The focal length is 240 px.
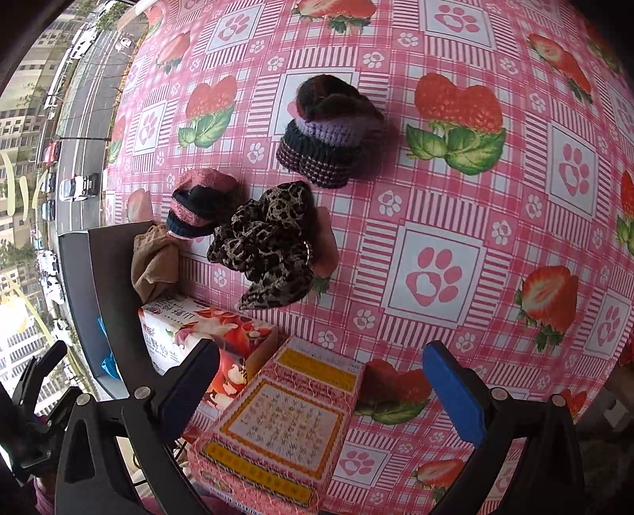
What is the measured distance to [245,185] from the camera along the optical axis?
20.6 centimetres

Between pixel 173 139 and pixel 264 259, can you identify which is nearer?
pixel 264 259

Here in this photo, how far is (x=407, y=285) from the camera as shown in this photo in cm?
17.9

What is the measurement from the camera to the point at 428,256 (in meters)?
0.169

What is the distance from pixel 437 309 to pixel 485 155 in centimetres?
12.9

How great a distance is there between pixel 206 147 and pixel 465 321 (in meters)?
0.294

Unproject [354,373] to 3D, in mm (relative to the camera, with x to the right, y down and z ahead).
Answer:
(30, 89, 193)

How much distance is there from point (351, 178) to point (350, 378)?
159 millimetres

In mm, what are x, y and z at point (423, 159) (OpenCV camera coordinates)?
(77, -81, 154)

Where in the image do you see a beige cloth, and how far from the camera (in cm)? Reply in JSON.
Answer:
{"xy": [155, 260], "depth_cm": 21.3}

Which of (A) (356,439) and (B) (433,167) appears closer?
(B) (433,167)

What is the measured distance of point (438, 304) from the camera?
175mm

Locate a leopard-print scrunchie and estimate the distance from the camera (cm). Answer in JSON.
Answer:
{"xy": [267, 246], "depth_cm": 17.2}

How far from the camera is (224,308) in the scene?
0.785ft

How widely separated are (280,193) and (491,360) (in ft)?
0.775

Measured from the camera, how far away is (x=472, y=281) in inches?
6.39

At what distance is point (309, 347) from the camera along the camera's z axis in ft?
0.694

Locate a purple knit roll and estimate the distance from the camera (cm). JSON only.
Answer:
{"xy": [324, 130], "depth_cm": 12.6}

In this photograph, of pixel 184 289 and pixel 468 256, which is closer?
pixel 468 256

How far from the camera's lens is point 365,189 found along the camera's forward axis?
0.172m
